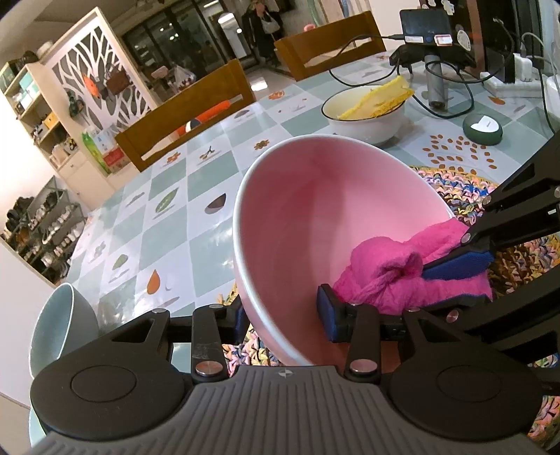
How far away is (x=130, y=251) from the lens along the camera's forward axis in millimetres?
394

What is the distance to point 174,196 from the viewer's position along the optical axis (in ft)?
1.474

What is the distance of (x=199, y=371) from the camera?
57 mm

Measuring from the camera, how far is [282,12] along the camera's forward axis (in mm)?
3090

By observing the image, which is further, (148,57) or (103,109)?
(148,57)

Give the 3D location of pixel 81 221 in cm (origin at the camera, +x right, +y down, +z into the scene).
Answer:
(-214.6, -8.9, 209.6)

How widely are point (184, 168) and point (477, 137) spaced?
53.6 centimetres

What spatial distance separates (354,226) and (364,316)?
0.319 ft

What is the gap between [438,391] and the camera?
0.045 m

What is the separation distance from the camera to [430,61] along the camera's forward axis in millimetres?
312

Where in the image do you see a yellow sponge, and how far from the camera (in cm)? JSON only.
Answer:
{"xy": [368, 112], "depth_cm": 27.3}

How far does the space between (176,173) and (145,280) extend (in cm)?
27.2

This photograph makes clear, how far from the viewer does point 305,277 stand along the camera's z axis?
155 millimetres

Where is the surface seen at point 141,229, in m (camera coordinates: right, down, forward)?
(-0.265, -0.001, 0.425)

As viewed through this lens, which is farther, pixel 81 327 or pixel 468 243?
pixel 81 327

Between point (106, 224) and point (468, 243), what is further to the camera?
point (106, 224)

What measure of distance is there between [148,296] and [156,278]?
3.0 centimetres

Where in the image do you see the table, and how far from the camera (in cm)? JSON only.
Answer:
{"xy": [196, 196], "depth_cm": 41.8}

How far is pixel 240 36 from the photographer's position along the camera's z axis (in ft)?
12.073
